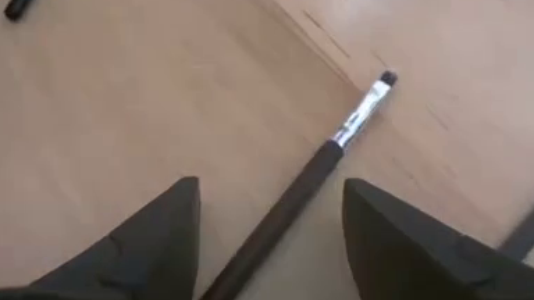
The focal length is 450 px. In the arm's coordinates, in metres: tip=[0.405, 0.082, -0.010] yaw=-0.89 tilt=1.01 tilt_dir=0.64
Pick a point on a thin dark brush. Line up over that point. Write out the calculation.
Thin dark brush: at (327, 168)
Going straight down, the gripper lands at: (272, 205)
Offset right in the picture ≈ 0.016 m
Offset up in the picture ≈ 0.012 m
Picture right, in the arm's axes = (cos(yaw), sin(yaw)) = (cos(-0.89), sin(-0.89)) = (0.629, -0.777)
Picture up, in the arm's axes = (-sin(yaw), cos(yaw)) = (0.777, 0.629)
Move = offset right × picture right + offset up × picture up = 0.016 × (0.629, -0.777) + 0.012 × (0.777, 0.629) = (0.019, -0.005) m
New position = tip + move = (0.405, 0.082) + (0.019, -0.005) = (0.424, 0.077) m
Distance to move = √(0.019² + (-0.005)²) = 0.01965 m
Already lined up (within 0.02 m)? 0.01965 < 0.02, so yes
